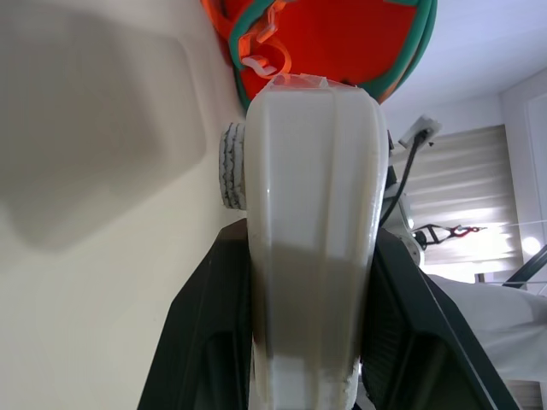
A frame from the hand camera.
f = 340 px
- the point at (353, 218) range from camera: 6.3 centimetres
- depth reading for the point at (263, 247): 6.5 centimetres
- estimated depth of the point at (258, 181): 6.4 centimetres
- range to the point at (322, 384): 7.7 centimetres
